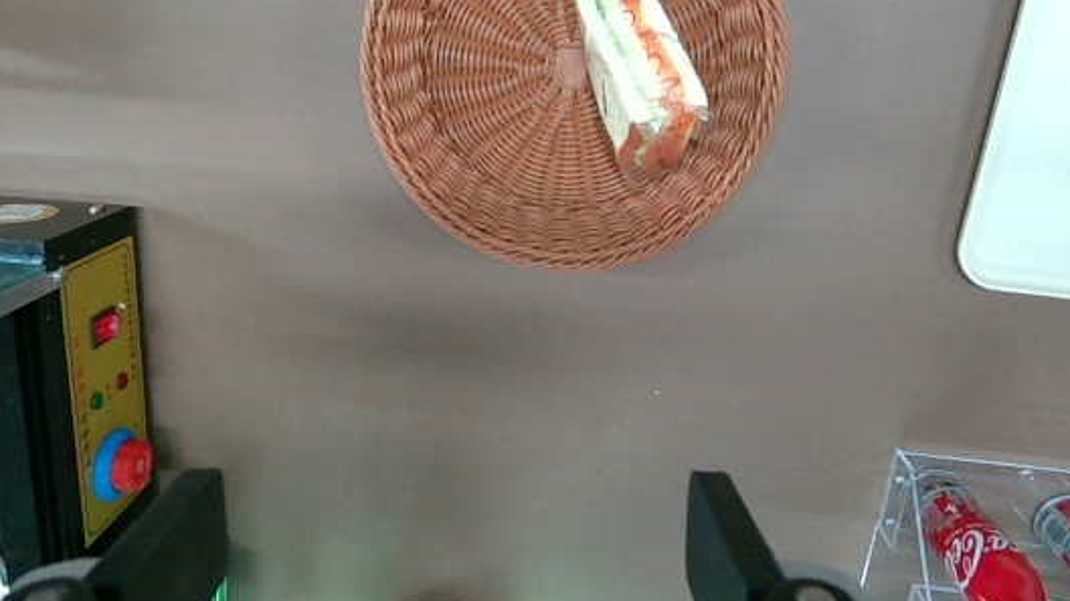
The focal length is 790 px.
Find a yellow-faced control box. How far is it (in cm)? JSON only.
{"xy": [96, 381], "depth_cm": 59.7}
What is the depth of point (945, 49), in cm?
57.1
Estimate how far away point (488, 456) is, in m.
0.68
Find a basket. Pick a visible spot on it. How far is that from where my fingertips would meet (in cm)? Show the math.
Where the fingertips would meet: at (462, 483), depth ≈ 16.3 cm
Basket: at (478, 37), depth ≈ 58.2 cm
Forward = object depth - fingertip depth = 58.2 - 16.3 = 41.9 cm
Right of the fingertips ≈ -2.0 cm
Down from the fingertips ≈ -19.6 cm
Distance = sqrt(forward^2 + right^2 + down^2) = sqrt(41.9^2 + (-2.0)^2 + (-19.6)^2) = 46.3 cm
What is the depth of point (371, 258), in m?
0.65
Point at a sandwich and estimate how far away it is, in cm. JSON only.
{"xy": [642, 67], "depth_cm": 48.8}
